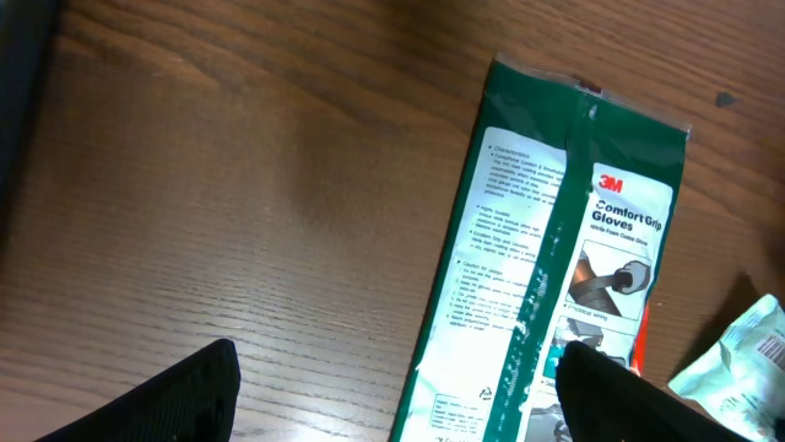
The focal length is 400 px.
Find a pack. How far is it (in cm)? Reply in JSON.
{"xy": [546, 278], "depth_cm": 23.5}
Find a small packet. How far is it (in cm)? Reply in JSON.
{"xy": [731, 381], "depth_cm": 26.6}
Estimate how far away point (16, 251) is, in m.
0.200
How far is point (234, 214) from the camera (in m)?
0.217
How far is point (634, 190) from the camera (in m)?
0.241
